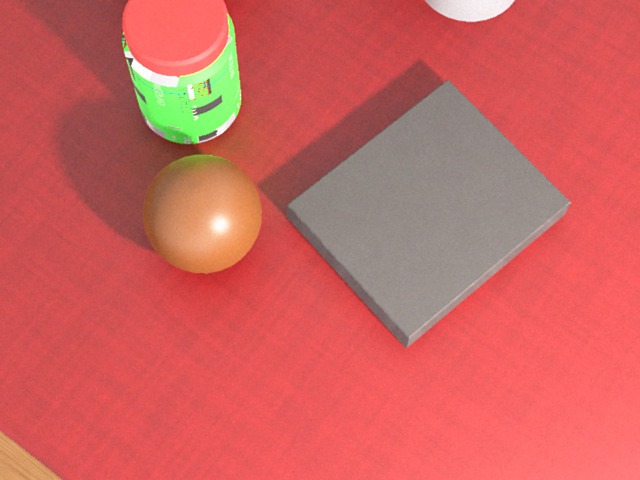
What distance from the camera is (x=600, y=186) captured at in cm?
71.0

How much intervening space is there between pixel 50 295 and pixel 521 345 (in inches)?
10.70

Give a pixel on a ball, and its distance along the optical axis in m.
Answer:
[202,213], 0.632 m

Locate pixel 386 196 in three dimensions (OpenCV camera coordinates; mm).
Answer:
(38, -25, 683)

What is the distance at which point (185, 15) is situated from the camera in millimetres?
637

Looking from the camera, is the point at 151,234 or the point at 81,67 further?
the point at 81,67

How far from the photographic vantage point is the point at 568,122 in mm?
725

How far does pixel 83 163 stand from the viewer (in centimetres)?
71.2

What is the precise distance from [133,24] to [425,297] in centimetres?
21.9

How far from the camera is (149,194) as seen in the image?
649mm

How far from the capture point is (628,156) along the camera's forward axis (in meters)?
0.72

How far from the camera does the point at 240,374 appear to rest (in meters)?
0.67

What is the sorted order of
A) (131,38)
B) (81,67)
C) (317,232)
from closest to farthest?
(131,38) < (317,232) < (81,67)

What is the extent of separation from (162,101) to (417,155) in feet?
0.50

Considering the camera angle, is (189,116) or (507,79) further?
(507,79)

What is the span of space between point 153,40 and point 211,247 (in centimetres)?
11.5

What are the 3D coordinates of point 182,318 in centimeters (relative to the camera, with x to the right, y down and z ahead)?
(-7.9, 4.5, 67.8)

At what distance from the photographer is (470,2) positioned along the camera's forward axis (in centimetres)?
73.0
